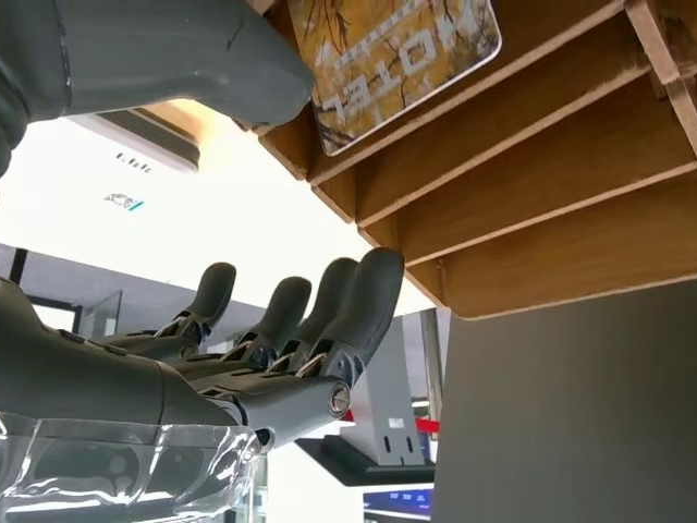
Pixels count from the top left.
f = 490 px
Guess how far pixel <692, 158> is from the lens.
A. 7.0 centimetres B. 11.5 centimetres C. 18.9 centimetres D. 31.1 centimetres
B. 11.5 centimetres
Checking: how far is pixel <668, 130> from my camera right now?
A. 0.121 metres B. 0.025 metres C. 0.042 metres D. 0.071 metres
A. 0.121 metres
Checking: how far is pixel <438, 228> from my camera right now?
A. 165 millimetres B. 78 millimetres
A. 165 millimetres
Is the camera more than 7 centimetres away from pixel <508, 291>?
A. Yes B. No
A. Yes
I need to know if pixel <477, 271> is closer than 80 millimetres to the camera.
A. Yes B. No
B. No
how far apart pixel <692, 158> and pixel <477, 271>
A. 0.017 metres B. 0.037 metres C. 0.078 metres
C. 0.078 metres
